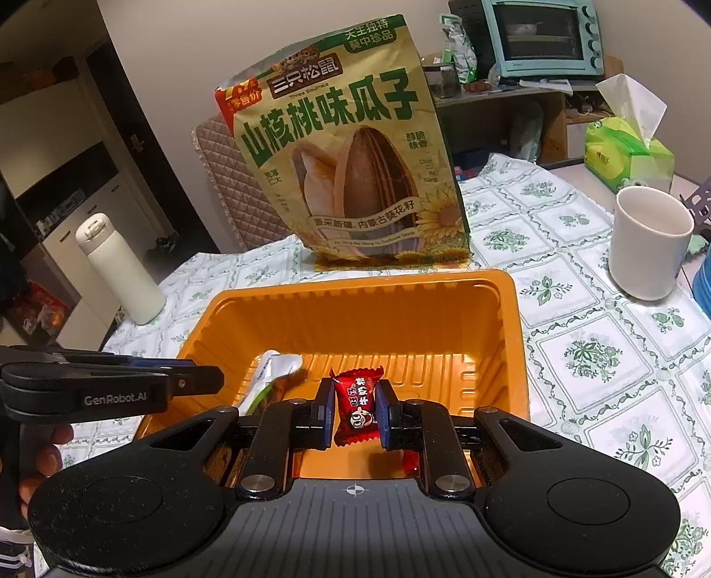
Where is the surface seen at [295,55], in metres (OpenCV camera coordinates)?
(-0.048, -0.206, 0.211)

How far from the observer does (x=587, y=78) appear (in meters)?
0.704

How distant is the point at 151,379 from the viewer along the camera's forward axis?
0.441ft

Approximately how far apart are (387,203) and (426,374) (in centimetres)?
16.0

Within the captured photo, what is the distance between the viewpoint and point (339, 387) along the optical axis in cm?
13.4

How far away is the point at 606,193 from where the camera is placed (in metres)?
0.361

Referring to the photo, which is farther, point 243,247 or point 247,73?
point 243,247

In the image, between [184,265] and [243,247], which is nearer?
[184,265]

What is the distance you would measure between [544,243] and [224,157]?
0.940 metres

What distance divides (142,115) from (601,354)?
3259 mm

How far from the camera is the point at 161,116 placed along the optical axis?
3.089 ft

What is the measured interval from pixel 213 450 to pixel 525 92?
103.3 cm

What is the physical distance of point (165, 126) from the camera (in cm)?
97.0

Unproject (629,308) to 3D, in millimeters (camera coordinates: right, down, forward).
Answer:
(253, 1, 229)

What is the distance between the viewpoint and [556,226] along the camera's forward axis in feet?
1.104

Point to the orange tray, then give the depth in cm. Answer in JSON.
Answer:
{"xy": [514, 321], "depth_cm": 19.2}

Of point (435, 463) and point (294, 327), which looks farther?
point (294, 327)

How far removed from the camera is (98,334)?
178.6cm

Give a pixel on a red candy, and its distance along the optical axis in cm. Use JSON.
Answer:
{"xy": [357, 407], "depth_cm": 13.1}
